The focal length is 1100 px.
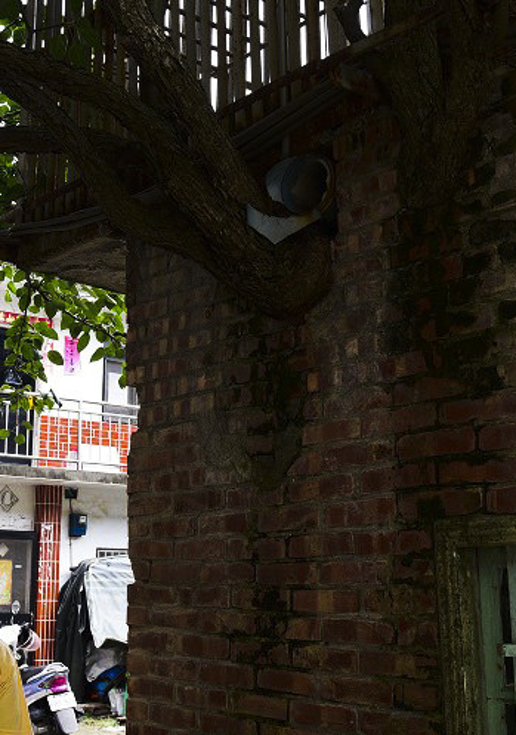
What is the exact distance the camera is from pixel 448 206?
3335mm

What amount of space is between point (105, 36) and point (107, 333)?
2540mm

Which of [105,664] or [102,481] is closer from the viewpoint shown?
[105,664]

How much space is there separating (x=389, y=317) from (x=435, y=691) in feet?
3.60

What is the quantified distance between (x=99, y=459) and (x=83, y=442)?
42 cm

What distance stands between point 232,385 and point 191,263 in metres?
0.59

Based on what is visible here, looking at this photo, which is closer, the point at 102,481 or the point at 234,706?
the point at 234,706

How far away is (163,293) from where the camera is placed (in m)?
4.46

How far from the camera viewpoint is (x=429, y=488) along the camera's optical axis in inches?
129

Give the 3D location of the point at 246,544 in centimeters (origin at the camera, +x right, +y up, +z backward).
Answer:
(-5, -61, -387)

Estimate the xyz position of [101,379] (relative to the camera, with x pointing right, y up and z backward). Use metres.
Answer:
(-3.06, -0.23, -21.23)

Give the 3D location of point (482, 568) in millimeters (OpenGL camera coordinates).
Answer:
(626, -559, -3196)

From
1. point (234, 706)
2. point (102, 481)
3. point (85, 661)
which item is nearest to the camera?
point (234, 706)

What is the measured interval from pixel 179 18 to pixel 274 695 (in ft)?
8.94

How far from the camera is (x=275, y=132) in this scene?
3750 mm

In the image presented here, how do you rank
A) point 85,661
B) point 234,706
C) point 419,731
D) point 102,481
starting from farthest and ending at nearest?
point 102,481 > point 85,661 > point 234,706 > point 419,731

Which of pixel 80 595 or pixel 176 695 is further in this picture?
pixel 80 595

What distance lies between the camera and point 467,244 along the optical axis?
327 centimetres

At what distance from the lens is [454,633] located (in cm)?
316

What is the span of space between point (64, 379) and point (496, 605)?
713 inches

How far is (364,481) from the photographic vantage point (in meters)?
3.47

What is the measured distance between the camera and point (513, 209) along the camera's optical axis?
316 centimetres

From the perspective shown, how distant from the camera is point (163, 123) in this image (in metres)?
3.47
